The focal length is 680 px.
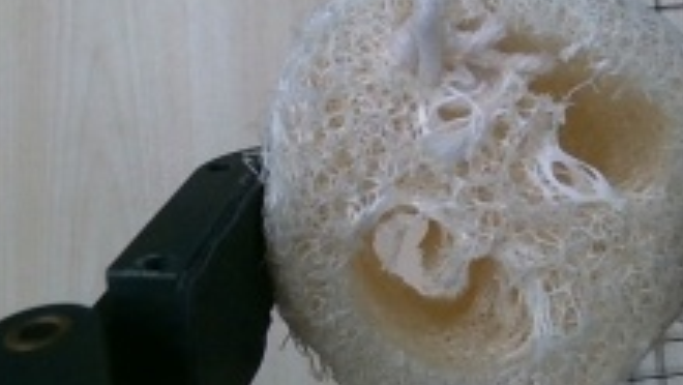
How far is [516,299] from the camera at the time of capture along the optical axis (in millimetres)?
73

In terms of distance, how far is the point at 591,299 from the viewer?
2.82 inches

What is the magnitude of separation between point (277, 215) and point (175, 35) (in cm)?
22.1

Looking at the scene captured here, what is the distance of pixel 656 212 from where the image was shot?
0.230 feet

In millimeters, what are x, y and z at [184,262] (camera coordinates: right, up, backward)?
(-15, -7, -69)

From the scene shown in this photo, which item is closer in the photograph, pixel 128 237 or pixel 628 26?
pixel 628 26

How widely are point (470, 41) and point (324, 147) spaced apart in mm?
19

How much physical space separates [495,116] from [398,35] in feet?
0.043

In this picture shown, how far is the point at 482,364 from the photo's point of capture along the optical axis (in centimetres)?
7.4

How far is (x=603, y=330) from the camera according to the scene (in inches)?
2.84

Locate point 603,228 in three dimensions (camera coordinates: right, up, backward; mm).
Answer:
(28, -4, -70)

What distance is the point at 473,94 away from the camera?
69 millimetres

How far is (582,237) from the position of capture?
0.231 ft

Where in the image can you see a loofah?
[488, 190]

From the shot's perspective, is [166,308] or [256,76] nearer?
[166,308]

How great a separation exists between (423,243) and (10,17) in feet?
0.876

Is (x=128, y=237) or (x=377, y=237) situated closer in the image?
(x=377, y=237)

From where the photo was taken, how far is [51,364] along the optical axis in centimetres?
6.2
